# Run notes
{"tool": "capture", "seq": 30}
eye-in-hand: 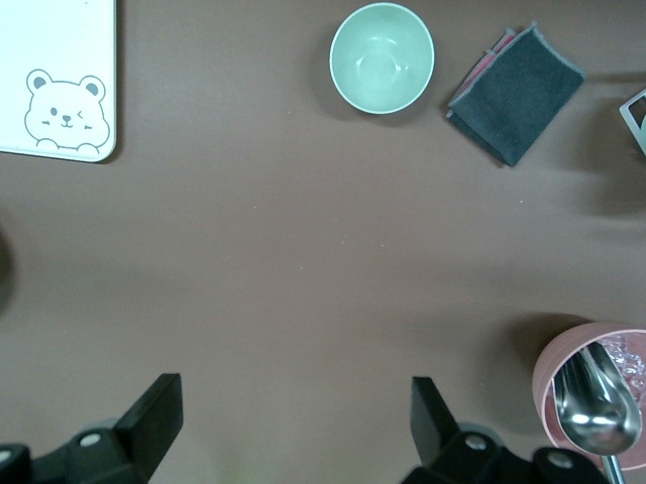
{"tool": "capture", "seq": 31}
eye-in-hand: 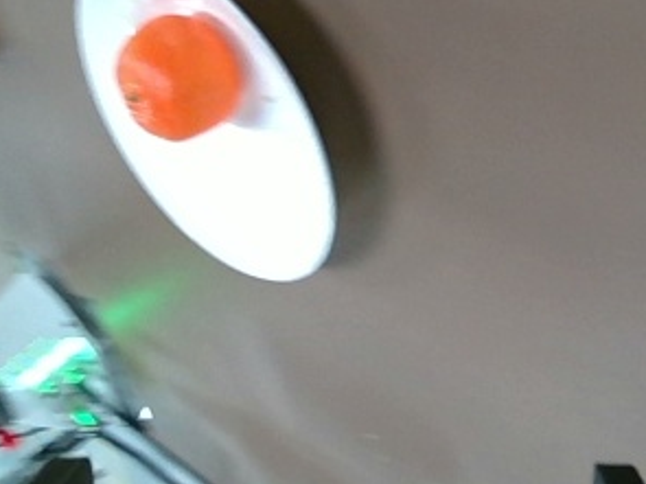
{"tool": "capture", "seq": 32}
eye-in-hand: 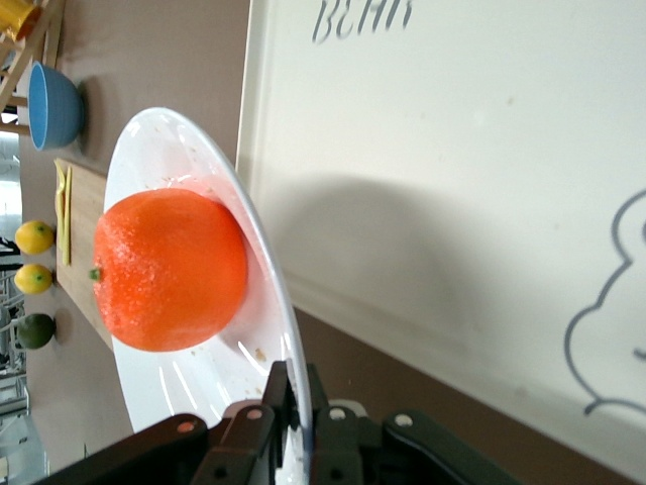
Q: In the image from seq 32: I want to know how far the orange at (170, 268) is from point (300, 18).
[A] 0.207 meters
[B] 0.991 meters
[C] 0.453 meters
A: A
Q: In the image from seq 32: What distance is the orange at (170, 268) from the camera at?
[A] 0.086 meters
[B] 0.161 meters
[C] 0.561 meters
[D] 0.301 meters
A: B
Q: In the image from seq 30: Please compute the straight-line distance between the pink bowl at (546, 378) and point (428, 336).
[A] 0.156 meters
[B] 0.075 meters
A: A
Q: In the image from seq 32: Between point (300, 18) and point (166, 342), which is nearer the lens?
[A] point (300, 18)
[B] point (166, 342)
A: B
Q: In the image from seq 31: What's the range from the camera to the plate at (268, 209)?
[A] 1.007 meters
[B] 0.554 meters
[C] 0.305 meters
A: B
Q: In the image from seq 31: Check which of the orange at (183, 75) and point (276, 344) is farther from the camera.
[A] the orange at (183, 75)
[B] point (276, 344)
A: B
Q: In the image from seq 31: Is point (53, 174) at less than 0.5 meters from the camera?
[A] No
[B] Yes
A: A
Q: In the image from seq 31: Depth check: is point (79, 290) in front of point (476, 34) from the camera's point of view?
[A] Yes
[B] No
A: B
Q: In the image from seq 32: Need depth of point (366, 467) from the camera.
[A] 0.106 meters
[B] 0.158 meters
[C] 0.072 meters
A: A
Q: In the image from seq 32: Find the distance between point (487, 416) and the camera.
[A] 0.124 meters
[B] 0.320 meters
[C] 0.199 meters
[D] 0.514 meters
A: C
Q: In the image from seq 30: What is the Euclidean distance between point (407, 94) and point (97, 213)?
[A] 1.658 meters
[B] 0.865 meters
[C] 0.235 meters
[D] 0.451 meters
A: D
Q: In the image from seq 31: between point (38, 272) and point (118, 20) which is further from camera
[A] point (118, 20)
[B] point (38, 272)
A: B
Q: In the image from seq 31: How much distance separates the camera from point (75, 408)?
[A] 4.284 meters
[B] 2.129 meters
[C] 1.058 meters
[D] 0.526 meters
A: C
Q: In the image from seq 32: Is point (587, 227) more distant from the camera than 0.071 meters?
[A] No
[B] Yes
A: B
